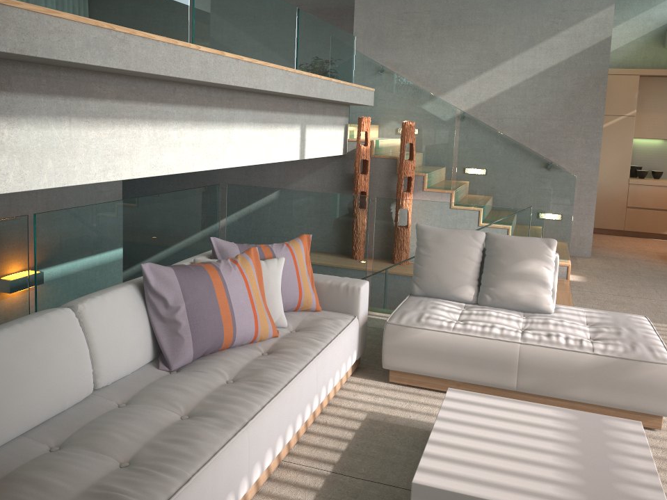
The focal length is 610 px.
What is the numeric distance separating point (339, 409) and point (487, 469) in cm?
114

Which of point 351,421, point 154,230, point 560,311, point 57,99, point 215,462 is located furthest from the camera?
point 154,230

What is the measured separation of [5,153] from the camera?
264cm

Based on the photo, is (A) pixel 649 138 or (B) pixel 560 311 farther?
(A) pixel 649 138

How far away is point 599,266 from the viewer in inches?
289

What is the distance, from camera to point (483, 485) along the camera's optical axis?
93.5 inches

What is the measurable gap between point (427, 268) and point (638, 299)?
290 centimetres

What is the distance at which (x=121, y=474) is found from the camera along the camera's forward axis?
209cm

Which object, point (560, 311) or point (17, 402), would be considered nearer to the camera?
point (17, 402)

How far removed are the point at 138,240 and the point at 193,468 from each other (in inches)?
103

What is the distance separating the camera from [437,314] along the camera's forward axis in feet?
12.8

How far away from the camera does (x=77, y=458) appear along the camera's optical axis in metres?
2.16

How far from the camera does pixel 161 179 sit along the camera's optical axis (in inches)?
318

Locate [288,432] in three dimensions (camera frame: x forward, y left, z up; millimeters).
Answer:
(2856, 200, -817)

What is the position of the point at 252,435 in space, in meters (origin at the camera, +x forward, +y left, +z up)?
(2.48, 0.32, -0.72)

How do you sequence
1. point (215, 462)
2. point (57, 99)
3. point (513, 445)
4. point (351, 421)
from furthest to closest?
point (351, 421) > point (57, 99) > point (513, 445) > point (215, 462)

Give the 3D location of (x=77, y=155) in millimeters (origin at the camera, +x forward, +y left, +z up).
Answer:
(3052, 1277, 472)

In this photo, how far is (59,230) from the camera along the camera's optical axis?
3.70m

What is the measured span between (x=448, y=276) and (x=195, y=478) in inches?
98.0

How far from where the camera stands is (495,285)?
4109mm

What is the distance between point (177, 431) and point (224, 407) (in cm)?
25

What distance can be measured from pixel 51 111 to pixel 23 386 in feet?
4.22

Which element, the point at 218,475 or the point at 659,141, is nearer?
the point at 218,475
